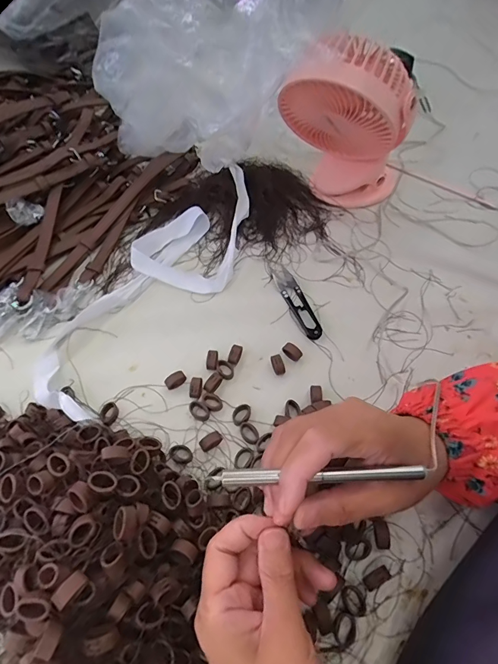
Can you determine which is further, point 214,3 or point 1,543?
point 214,3

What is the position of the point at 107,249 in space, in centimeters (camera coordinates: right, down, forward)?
(-17.4, -10.2, 48.3)

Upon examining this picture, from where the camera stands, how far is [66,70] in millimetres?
622

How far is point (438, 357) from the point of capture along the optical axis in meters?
0.406

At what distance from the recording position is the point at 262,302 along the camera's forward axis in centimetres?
44.7

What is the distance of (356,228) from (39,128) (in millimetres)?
441

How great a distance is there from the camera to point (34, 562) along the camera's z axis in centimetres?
26.2

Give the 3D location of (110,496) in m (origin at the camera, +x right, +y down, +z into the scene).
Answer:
(-0.100, 0.119, 0.282)

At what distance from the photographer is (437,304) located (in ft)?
1.427

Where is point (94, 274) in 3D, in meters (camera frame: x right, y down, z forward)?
(-0.184, -0.068, 0.466)

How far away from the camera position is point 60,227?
482 mm

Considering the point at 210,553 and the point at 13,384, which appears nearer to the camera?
the point at 210,553

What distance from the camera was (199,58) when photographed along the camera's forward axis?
1.216 ft

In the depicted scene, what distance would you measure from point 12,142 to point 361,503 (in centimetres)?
57.7

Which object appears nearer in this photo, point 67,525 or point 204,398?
point 67,525

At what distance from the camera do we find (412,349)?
41.3 centimetres

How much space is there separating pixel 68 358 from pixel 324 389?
0.270 metres

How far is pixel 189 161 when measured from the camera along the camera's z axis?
1.769ft

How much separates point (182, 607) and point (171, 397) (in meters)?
0.176

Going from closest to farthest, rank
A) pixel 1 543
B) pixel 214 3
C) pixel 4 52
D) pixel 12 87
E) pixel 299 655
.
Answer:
pixel 299 655
pixel 1 543
pixel 214 3
pixel 12 87
pixel 4 52

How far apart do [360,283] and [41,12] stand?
563 millimetres

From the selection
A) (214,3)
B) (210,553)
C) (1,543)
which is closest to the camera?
(210,553)

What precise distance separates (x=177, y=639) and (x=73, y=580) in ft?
0.275
